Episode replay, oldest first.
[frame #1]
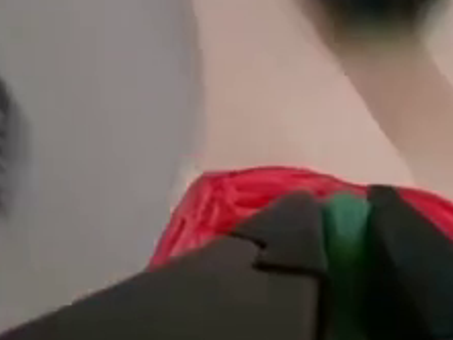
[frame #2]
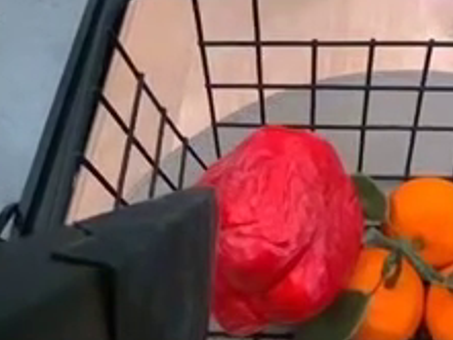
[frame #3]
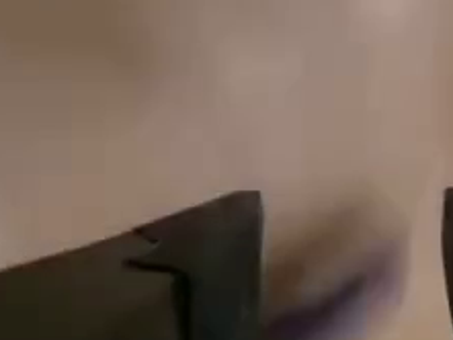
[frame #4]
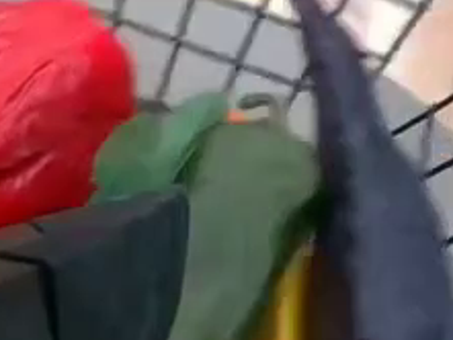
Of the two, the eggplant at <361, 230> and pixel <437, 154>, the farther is pixel <437, 154>.
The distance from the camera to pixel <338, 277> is 162 mm.
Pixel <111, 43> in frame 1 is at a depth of 343 mm.
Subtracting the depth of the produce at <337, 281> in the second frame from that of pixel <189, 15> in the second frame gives 150 mm.
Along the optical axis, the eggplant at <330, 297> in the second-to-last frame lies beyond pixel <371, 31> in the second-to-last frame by 42 mm.
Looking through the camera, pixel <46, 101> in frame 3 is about 108 mm away.
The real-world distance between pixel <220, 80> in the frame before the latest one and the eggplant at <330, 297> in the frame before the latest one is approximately 70 mm.
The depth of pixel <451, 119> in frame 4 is 325 mm.
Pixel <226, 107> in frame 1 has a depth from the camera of 339 mm.
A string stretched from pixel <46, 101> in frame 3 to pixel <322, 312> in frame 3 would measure 89 mm.
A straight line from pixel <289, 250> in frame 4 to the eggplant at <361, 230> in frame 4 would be 19 mm long.
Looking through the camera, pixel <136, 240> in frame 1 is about 324 mm away.
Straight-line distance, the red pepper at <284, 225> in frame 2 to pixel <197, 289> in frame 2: 174 mm.
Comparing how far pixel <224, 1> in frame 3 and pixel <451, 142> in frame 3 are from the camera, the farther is pixel <451, 142> in frame 3.
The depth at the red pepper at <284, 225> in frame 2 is 270 mm.
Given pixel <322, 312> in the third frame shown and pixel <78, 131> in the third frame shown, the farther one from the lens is pixel <322, 312> in the third frame shown.
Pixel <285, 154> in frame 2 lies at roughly 287 mm from the camera.
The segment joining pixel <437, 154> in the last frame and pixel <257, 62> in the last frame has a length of 97 mm.
